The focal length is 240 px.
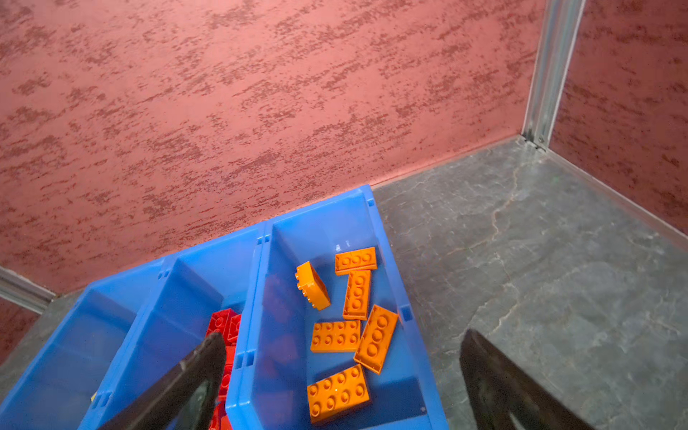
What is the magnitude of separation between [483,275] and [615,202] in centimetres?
20.1

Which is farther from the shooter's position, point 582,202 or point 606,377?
point 582,202

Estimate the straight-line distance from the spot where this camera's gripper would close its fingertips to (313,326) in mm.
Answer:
261

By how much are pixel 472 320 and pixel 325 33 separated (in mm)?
407

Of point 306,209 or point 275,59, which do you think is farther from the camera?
point 275,59

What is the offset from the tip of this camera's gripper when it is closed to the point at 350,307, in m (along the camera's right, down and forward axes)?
(0.015, 0.074, 0.230)

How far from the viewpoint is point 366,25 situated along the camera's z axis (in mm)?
354

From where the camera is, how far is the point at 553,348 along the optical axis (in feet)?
0.789

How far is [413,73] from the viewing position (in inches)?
15.81

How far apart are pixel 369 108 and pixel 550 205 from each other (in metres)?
0.307

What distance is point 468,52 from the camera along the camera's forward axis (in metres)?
0.394

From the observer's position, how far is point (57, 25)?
0.311 metres

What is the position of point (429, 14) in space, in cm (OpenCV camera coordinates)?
(13.2, -26.8, 35.7)

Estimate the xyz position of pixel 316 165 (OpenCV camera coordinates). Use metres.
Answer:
(-0.046, -0.081, 0.482)

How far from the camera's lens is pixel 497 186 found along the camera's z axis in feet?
1.303

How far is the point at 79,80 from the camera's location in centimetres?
34.8

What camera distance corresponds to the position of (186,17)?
0.322 metres

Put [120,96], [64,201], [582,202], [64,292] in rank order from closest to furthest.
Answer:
[582,202] < [120,96] < [64,201] < [64,292]

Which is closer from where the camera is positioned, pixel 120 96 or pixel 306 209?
pixel 306 209

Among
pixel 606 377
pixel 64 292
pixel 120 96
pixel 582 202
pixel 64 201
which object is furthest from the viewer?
pixel 64 292

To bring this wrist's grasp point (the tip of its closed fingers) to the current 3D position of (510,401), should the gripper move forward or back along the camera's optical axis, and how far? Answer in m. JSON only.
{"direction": "back", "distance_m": 0.026}

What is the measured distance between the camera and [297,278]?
322 millimetres

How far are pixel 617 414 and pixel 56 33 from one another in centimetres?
71.7

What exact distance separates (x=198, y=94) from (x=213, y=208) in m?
0.221

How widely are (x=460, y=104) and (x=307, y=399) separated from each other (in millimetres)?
487

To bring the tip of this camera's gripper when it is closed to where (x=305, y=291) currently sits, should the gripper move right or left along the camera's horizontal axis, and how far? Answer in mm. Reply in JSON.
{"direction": "left", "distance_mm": 44}

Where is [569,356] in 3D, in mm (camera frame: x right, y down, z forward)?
(222, 134, 233)
